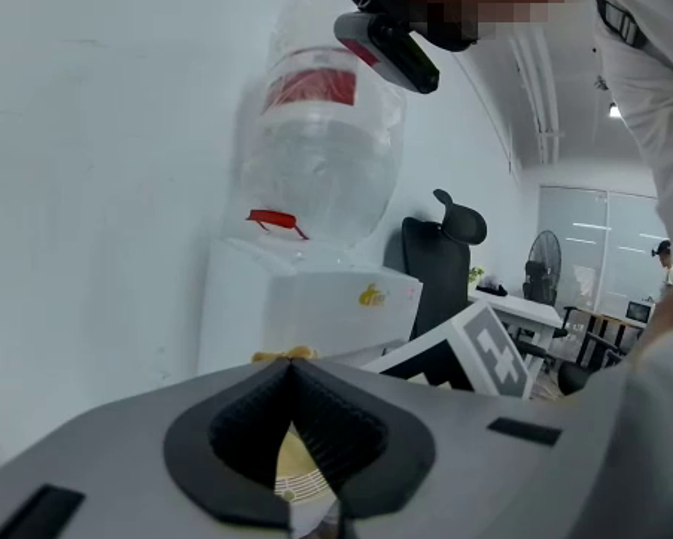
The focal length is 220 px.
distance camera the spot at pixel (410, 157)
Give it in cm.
75.1cm.
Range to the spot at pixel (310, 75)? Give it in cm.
23.5cm.
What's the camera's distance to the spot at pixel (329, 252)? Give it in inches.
12.4in.
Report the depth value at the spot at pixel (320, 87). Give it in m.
0.237m.
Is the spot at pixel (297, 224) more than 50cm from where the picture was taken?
No.
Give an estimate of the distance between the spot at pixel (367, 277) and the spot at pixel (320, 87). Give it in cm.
24.7cm.
